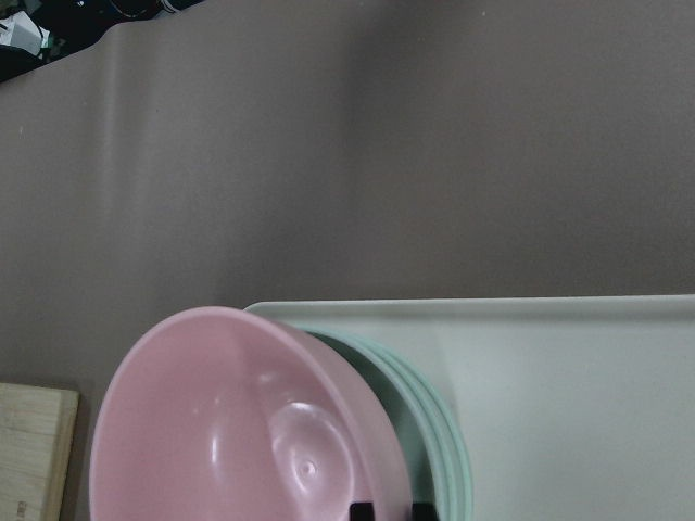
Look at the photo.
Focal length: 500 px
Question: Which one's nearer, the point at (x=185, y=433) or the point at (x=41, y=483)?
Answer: point at (x=185, y=433)

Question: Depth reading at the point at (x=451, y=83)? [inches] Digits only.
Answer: 12.5

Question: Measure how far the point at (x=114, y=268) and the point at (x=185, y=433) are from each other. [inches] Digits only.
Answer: 9.1

